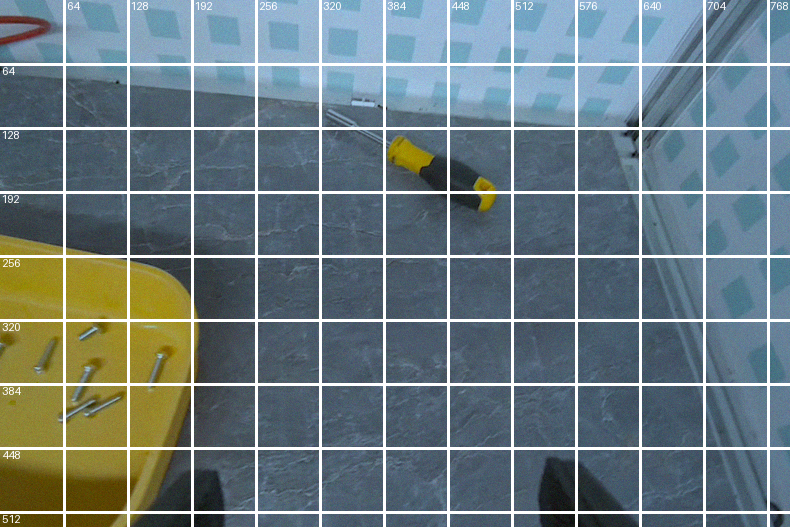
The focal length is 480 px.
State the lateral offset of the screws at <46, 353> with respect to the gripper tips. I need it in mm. Left: 240mm.
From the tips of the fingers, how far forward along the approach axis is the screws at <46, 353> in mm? Roughly 207mm.
